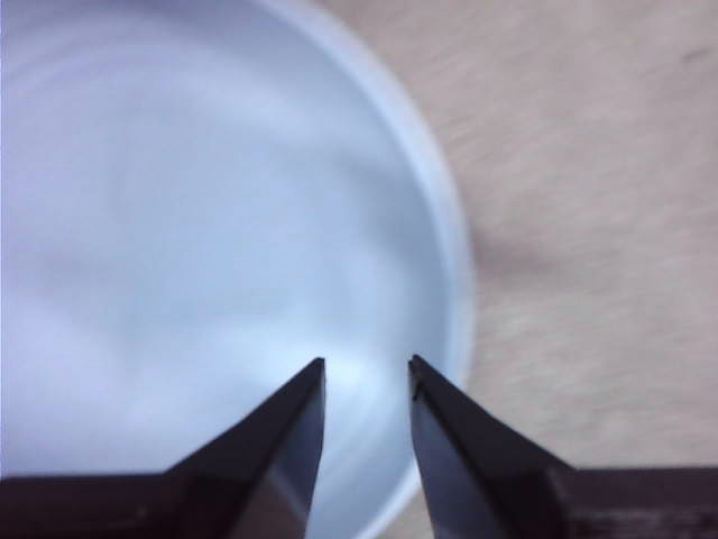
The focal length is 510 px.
The blue plate located at (169, 224) has a depth from the camera of 6.5 in.
The distance between the camera and the spot at pixel (92, 102) comes out to 6.5 in.
The depth of the spot at pixel (604, 69) is 6.0 in.
